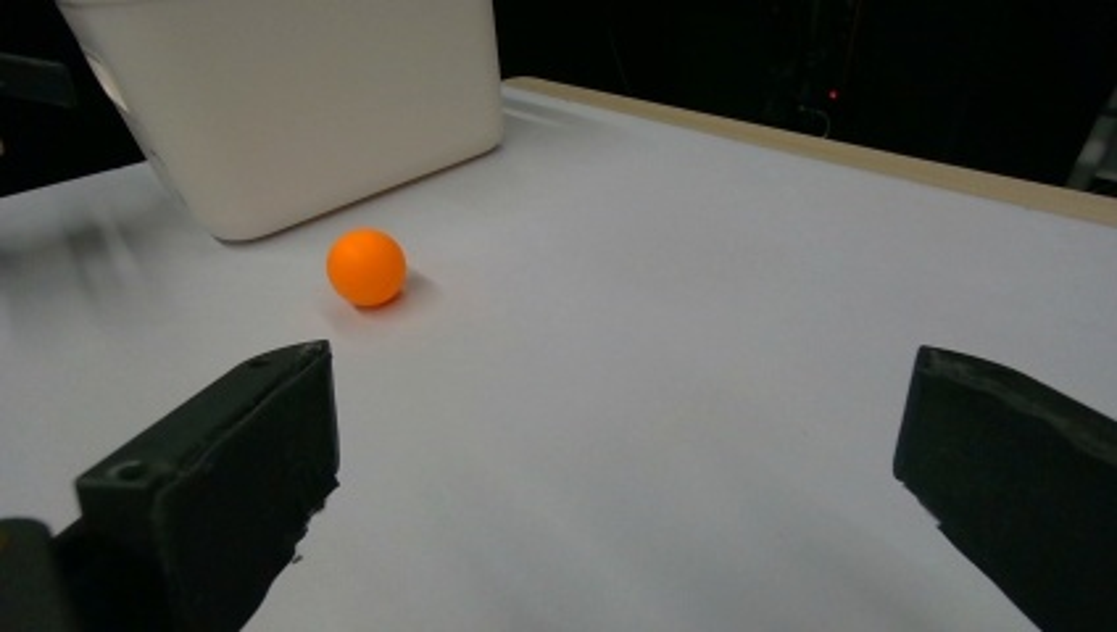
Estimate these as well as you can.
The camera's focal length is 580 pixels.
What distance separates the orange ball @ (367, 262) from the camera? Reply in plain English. I'd say 28.6 cm.
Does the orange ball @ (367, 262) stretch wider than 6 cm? nope
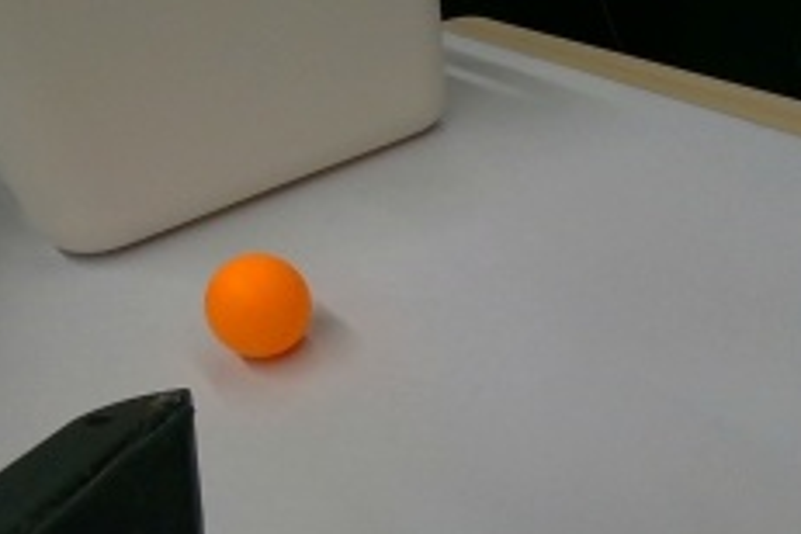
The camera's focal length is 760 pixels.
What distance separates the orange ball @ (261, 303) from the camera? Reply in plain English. I'd say 28.0 cm.
